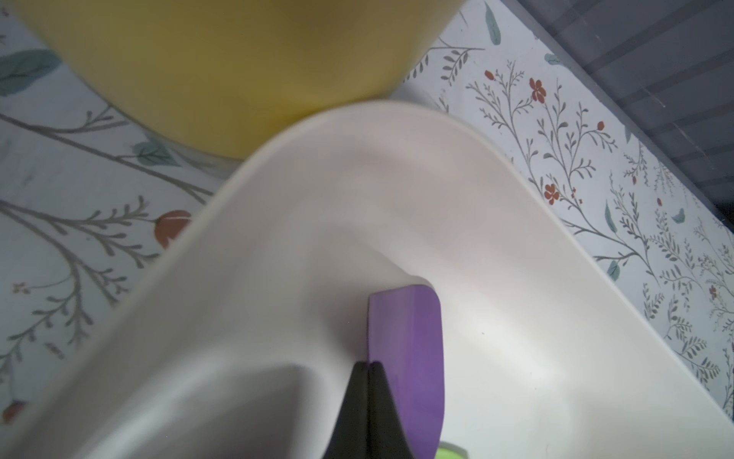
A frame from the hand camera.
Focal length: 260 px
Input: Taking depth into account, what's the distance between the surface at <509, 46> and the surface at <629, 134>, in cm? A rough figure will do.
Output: 16
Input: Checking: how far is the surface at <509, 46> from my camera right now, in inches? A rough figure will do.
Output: 8
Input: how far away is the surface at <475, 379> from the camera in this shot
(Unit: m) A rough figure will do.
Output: 0.15
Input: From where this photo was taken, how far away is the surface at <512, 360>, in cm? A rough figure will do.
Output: 16
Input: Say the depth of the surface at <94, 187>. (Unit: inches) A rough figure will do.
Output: 4
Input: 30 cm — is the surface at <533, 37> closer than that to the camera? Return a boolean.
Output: True
